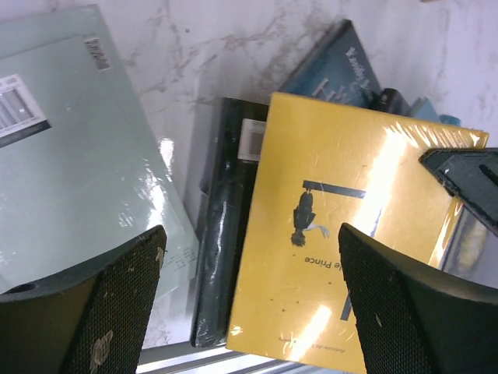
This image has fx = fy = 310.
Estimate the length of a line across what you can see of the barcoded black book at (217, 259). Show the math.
Real span ~ 21.2 cm
Edges: (202, 347), (246, 101)
Span in the image = sqrt((246 - 202)**2 + (347 - 101)**2) = 250 px
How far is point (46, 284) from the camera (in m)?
0.076
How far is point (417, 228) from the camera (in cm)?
22.3
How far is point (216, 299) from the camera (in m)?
0.258
